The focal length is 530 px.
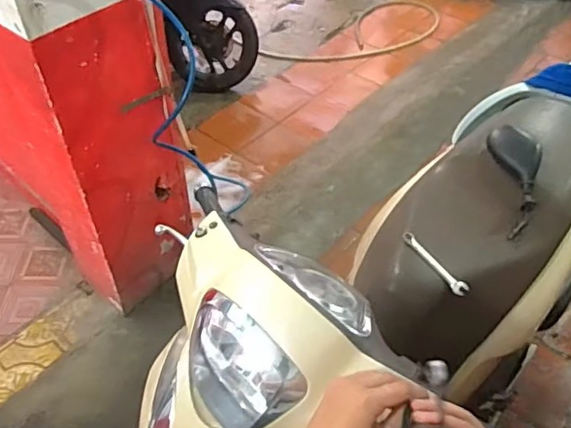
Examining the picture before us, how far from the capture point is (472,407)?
124.0 centimetres

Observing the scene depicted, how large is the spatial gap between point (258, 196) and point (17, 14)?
1275mm

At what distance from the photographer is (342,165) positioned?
2315 millimetres

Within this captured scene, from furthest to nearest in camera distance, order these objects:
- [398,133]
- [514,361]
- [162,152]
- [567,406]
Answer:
[398,133], [567,406], [162,152], [514,361]

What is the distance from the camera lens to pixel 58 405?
1602 millimetres

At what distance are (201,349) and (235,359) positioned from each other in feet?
0.157

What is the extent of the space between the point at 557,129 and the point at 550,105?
8.1cm

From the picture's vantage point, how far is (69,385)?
5.392 ft

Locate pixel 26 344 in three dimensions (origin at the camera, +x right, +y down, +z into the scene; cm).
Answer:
(-86.5, 43.8, 173.8)

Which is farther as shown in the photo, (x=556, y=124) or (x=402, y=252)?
(x=556, y=124)

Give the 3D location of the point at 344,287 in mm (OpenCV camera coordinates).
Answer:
(84, 106, 772)

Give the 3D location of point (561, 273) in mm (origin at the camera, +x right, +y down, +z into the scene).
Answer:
(590, 128, 1176)

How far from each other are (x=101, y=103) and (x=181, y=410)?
0.821 m

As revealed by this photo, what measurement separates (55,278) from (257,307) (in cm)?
151.0

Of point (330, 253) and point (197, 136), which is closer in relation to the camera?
point (330, 253)

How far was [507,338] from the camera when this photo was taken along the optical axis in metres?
1.179

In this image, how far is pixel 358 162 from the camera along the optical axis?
2313mm

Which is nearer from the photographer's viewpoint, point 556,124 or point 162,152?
point 556,124

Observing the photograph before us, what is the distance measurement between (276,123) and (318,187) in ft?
2.571

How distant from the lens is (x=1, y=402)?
5.257 ft

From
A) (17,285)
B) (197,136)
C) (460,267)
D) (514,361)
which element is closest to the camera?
(460,267)

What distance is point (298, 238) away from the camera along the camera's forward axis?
212.1 cm

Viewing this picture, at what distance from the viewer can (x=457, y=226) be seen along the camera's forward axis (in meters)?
1.172
